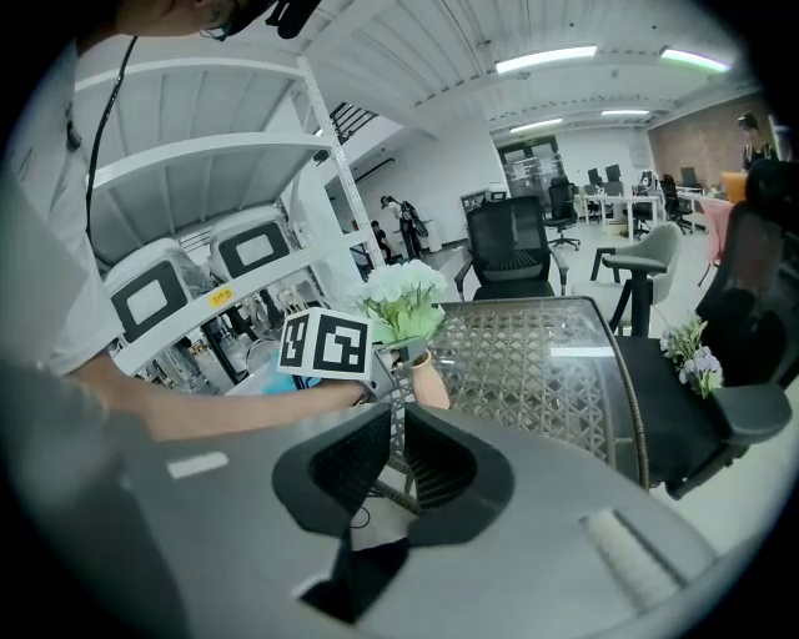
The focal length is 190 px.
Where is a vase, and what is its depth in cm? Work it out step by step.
Pixel: (431, 393)
Edges: (413, 388), (441, 378)
Apparent size = sqrt((441 - 413)**2 + (388 - 378)**2) = 30 px
Physical size ~ 5.1 cm
Depth = focal length * physical size / apparent size = 190 * 5.1 / 30 = 32.3 cm
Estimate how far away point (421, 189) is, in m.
3.732
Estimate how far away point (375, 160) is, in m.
3.634
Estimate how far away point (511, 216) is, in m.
0.971
